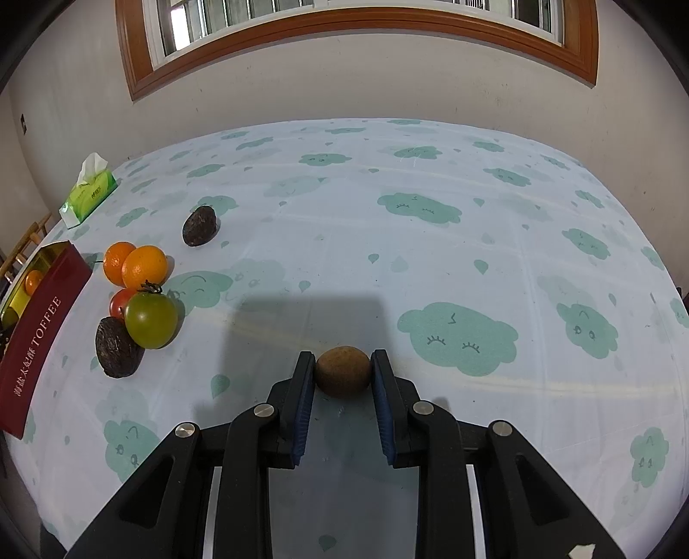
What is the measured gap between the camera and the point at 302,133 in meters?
0.386

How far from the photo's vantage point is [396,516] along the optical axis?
8.0cm

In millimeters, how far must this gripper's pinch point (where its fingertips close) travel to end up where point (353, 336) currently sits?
17

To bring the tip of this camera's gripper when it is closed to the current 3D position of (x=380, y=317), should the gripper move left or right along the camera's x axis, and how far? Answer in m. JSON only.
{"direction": "right", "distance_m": 0.020}

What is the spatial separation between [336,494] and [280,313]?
0.103m

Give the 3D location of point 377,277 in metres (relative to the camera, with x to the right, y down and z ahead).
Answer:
(0.022, -0.009, 0.165)

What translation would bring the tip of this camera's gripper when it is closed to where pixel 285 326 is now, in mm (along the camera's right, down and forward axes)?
(-34, -17, 18)

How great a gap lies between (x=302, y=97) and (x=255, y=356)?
0.723m

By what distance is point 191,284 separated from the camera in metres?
0.176

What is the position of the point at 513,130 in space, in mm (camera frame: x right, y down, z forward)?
(455, -434, 501)

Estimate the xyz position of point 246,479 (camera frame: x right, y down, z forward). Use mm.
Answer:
(-23, 45, 49)

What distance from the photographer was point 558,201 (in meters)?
0.226

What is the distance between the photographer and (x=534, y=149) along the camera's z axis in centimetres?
34.7

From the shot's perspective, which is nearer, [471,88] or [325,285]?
[325,285]

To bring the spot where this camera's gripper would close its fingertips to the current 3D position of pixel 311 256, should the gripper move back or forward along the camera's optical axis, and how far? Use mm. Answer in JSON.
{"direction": "forward", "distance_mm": 54}

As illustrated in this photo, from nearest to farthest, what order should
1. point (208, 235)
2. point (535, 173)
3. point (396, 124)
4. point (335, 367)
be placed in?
1. point (335, 367)
2. point (208, 235)
3. point (535, 173)
4. point (396, 124)

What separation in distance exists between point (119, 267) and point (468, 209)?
0.306 meters

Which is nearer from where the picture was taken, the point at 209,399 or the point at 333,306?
the point at 209,399

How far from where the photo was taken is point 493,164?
0.921ft

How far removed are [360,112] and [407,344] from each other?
0.679 m

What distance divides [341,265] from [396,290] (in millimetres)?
40

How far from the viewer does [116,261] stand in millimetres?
159

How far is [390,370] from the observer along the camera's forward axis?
0.101 meters

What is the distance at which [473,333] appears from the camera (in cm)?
13.4

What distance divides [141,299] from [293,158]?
262 millimetres

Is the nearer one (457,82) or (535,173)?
(535,173)

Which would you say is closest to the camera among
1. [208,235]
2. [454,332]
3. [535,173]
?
[454,332]
